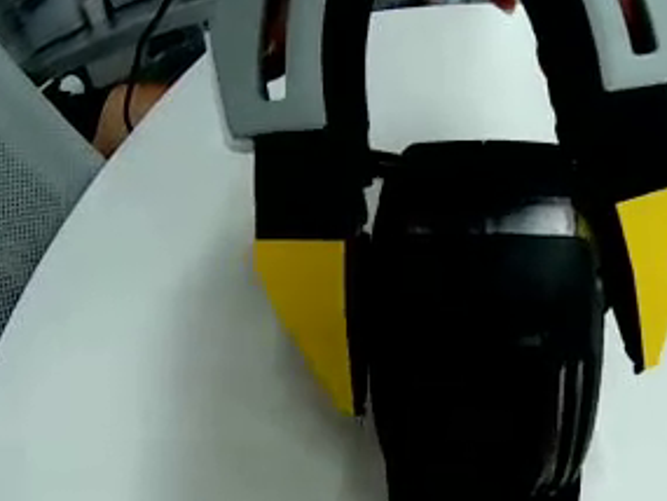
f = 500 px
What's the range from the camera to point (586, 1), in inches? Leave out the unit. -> 3.2
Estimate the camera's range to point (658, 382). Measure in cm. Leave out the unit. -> 13.1
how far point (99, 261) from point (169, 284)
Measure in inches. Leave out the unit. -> 2.6
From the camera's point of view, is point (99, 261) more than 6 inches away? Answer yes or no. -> Yes
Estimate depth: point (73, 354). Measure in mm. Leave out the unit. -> 211
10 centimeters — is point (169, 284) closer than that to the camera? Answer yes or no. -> No
